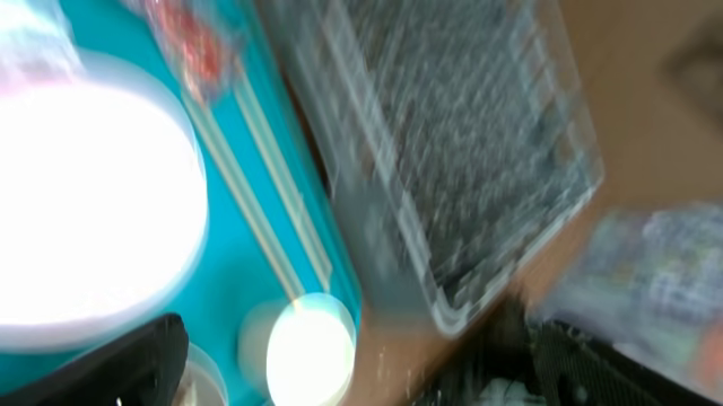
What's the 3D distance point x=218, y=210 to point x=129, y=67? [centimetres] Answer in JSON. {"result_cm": 13.4}
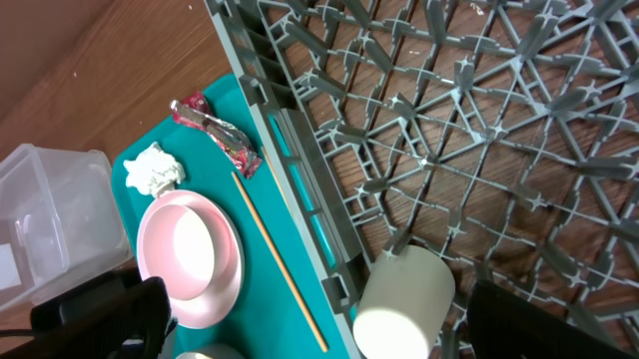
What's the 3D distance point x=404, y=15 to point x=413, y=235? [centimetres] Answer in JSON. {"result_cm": 21.4}
